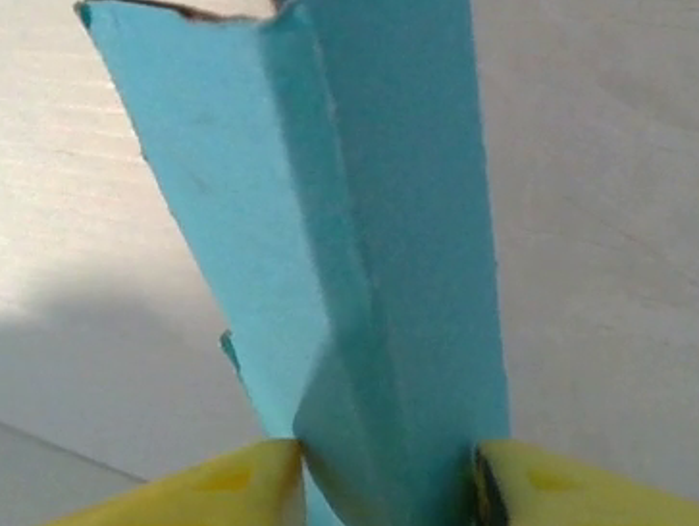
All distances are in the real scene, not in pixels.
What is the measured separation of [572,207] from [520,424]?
0.267 feet

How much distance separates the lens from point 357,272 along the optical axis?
69mm

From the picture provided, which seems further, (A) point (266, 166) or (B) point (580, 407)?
(B) point (580, 407)

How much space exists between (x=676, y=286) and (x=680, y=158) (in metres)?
0.047

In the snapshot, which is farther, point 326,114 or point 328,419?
point 328,419

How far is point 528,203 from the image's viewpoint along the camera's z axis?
11.17 inches

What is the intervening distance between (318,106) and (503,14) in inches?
10.40

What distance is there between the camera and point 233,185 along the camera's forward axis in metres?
0.071

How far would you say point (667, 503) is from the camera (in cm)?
7.4

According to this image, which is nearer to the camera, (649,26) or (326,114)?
(326,114)

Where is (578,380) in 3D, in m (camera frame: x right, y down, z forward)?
(0.081, 0.041, 0.269)

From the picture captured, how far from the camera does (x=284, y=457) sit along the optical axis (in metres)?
0.087

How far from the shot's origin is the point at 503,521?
0.077m

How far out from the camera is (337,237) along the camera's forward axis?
0.218 ft

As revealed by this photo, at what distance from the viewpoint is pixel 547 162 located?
284 mm

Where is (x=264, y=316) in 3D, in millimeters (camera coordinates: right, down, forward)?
(-9, 6, 83)
